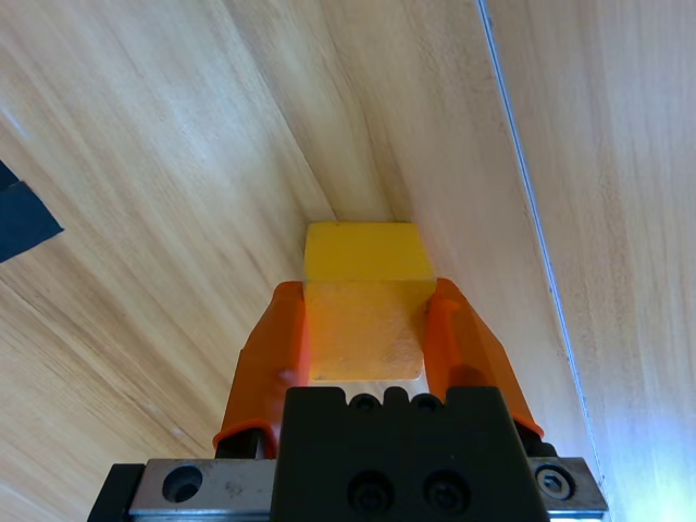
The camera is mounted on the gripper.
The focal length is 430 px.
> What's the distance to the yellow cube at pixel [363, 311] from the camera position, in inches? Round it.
5 inches.
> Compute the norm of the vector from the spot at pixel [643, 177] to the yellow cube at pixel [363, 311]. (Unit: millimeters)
113 millimeters.
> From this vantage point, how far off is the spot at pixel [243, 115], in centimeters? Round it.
13 centimeters.
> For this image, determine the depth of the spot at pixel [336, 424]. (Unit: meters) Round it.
0.07 meters.
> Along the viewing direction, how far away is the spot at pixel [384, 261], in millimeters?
133 millimeters.
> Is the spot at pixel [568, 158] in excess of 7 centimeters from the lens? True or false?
True.
